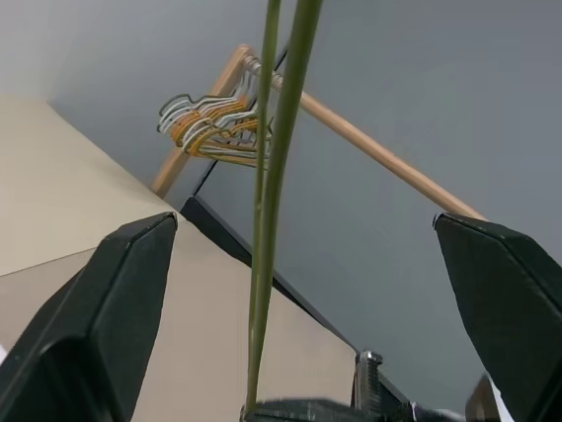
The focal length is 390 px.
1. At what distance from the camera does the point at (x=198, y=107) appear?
675mm
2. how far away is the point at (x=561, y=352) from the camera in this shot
65mm
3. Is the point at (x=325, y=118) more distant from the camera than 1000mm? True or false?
False
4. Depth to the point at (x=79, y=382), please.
62mm
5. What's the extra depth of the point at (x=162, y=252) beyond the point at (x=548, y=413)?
25mm
